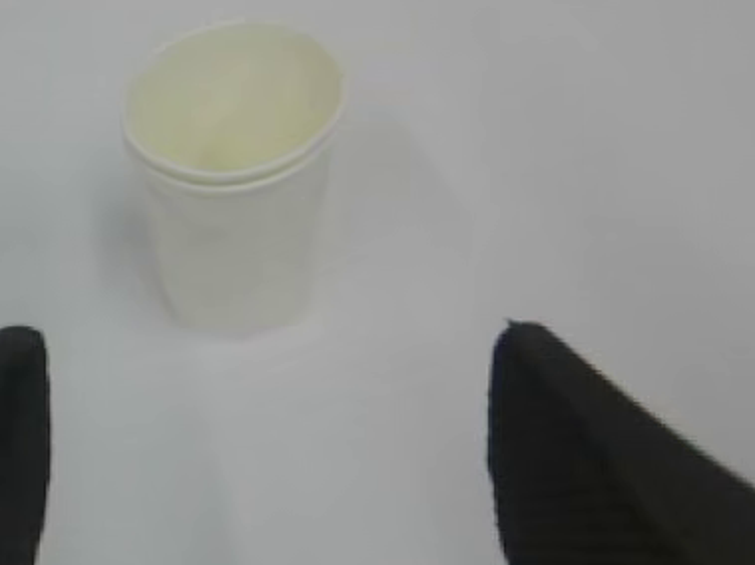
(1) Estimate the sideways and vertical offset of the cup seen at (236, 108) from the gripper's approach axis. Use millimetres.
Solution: Move the gripper 9 mm to the left and 33 mm down.
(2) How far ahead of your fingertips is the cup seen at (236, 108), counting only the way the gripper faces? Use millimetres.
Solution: Approx. 214 mm.
